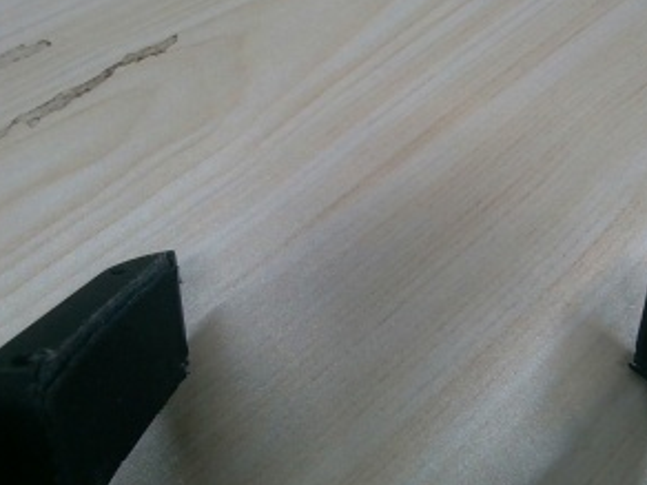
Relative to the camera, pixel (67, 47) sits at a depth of 15 centimeters.
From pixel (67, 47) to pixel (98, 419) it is 13 centimeters.
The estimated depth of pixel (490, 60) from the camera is 14 centimeters.
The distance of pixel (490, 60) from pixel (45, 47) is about 14 centimeters.
